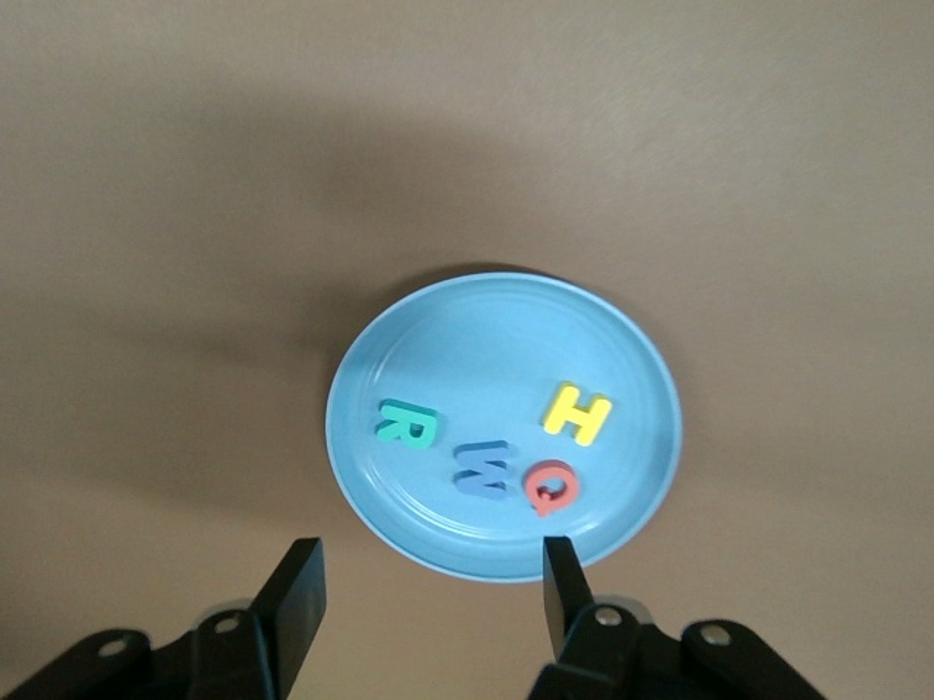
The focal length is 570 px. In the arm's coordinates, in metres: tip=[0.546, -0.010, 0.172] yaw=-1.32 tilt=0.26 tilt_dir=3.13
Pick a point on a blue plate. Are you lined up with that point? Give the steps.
Blue plate: pixel (482, 350)
Going straight down, the gripper lands at: (467, 353)
Offset right in the image ~ 0.009 m
Offset up in the image ~ 0.002 m
Image right, in the arm's axes = (cos(yaw), sin(yaw)) = (cos(-1.32), sin(-1.32)) = (0.248, -0.969)
Image up, in the arm's axes = (-sin(yaw), cos(yaw)) = (0.969, 0.248)
Move = offset right * image right + offset up * image up = 0.009 * (0.248, -0.969) + 0.002 * (0.969, 0.248) = (0.004, -0.008) m
Target = tip + move = (0.546, -0.010) + (0.004, -0.008) = (0.550, -0.018) m
Distance to move = sqrt(0.004**2 + (-0.008)**2) = 0.009 m
Lined up (within 0.02 m)? 0.009 < 0.02, so yes
